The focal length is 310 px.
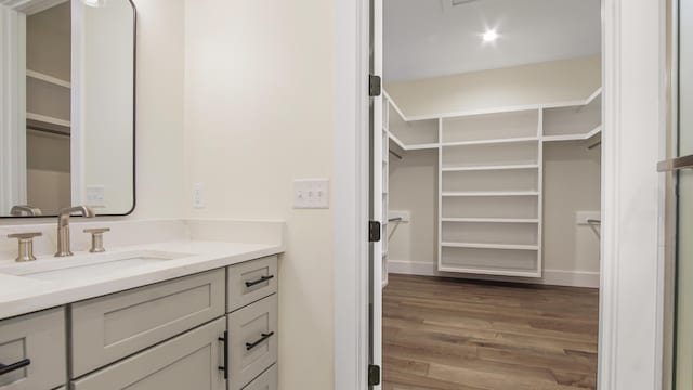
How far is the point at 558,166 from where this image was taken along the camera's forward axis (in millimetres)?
3611

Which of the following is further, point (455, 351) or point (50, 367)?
point (455, 351)

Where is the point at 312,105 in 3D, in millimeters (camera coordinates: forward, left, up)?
(1396, 153, 401)

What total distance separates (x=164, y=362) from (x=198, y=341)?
12 centimetres

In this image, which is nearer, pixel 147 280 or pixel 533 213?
pixel 147 280

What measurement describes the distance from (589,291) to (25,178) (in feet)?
14.8

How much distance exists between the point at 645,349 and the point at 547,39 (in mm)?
3121

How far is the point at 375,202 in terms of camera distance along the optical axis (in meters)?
1.35

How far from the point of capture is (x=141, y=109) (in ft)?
4.93

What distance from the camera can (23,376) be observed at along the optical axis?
0.60 metres

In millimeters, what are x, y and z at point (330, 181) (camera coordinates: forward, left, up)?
(1357, 69, 59)

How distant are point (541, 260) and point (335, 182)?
3323 millimetres

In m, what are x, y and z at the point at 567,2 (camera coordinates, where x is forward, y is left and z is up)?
(2.52, -1.80, 1.56)

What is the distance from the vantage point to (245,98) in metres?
1.53

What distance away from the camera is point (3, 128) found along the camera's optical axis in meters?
1.03

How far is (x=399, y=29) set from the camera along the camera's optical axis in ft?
9.73

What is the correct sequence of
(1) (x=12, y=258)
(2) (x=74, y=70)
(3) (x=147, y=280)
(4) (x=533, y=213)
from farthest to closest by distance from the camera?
1. (4) (x=533, y=213)
2. (2) (x=74, y=70)
3. (1) (x=12, y=258)
4. (3) (x=147, y=280)

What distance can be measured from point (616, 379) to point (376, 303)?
2.78ft

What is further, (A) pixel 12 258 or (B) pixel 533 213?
(B) pixel 533 213

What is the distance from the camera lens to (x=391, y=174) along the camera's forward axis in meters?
4.35

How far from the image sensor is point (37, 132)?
111 cm

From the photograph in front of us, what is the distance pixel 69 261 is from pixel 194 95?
37.8 inches

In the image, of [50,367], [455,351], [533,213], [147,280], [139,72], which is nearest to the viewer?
[50,367]
